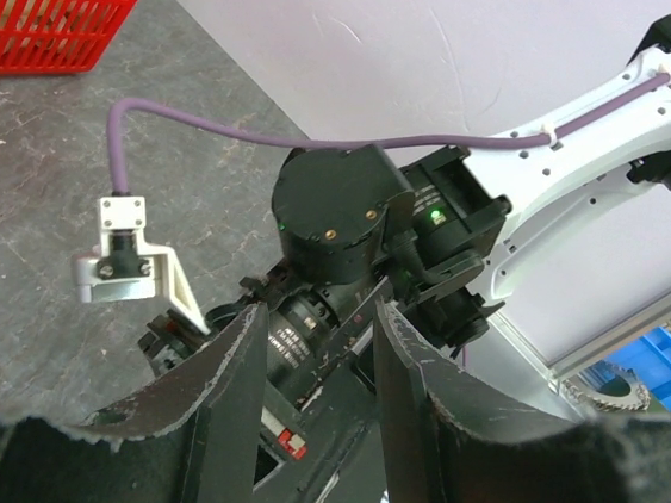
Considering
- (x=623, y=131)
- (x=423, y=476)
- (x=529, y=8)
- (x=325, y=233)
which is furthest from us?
(x=529, y=8)

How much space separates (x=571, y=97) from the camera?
754 millimetres

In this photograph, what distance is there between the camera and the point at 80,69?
593 mm

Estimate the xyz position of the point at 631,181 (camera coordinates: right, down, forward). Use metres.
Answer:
(0.251, -0.059, 0.439)

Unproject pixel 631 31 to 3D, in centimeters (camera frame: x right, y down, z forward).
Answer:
(40.2, -30.0, 70.1)

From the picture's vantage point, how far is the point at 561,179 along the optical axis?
33.1 centimetres

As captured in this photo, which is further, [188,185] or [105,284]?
[188,185]

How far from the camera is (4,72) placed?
1.694 feet

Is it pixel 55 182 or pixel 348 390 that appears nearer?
pixel 55 182

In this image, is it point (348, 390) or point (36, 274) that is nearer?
point (36, 274)

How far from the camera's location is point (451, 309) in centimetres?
56.8

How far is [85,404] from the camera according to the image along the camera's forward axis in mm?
374

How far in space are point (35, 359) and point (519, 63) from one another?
729 mm

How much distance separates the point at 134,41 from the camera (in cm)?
73.8

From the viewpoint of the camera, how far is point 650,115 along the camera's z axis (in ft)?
1.13

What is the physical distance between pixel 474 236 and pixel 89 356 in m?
0.30

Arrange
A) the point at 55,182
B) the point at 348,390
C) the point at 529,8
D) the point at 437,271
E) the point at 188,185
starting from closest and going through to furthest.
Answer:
the point at 437,271 → the point at 55,182 → the point at 348,390 → the point at 188,185 → the point at 529,8

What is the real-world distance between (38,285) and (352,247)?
29.8 cm

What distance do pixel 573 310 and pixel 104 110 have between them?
75.6 centimetres

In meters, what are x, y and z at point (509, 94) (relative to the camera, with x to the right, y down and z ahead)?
(0.265, -0.240, 0.787)

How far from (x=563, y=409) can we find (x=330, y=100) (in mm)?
646

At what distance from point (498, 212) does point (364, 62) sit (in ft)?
2.03

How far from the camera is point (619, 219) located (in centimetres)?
78.1
